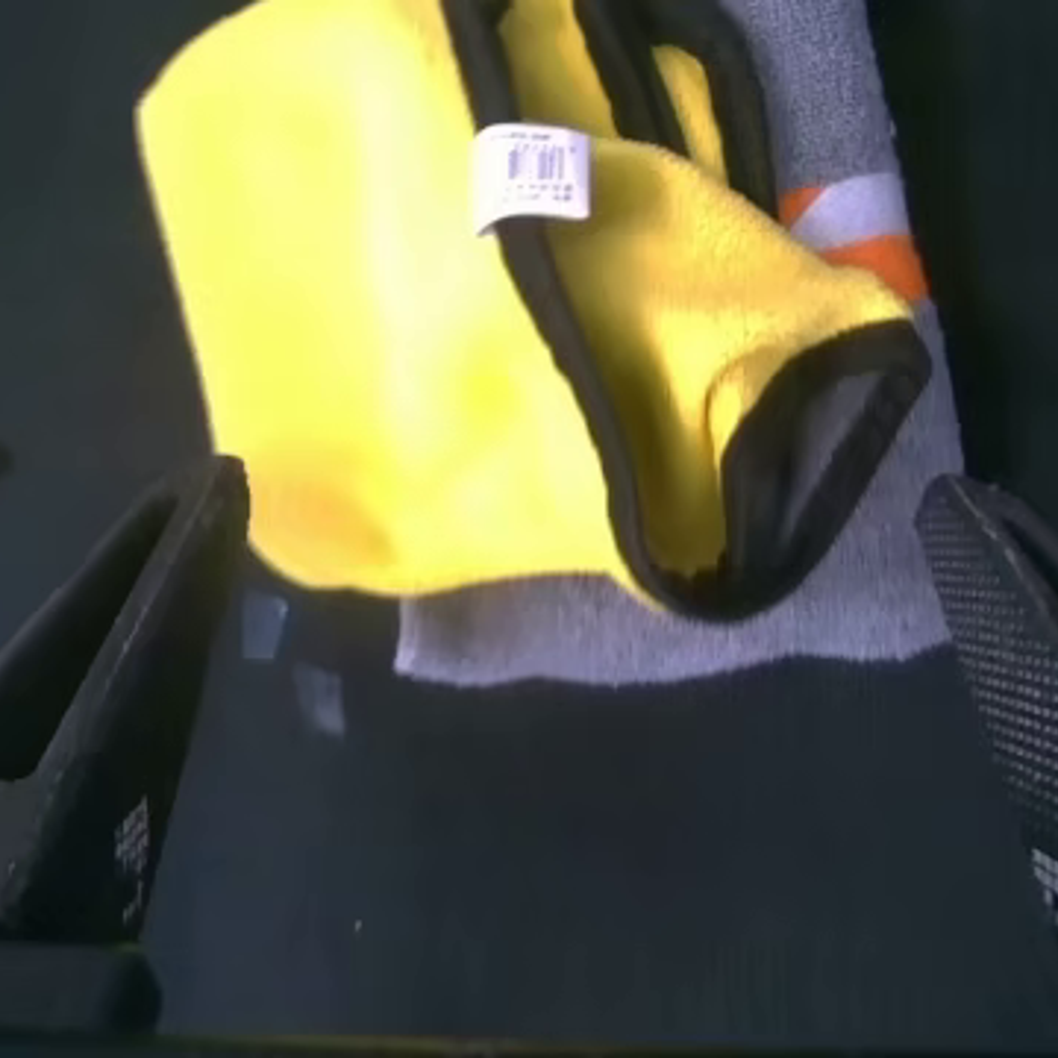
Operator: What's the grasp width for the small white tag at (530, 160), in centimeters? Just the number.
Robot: 2.1
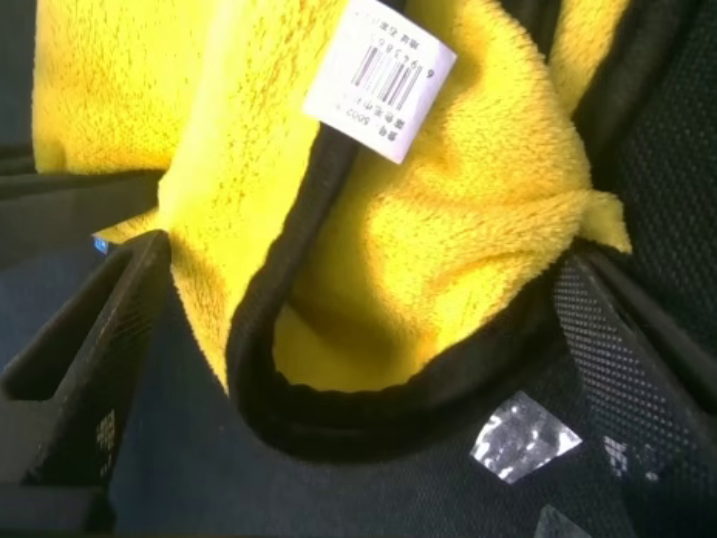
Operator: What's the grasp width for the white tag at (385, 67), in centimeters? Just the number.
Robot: 2.2
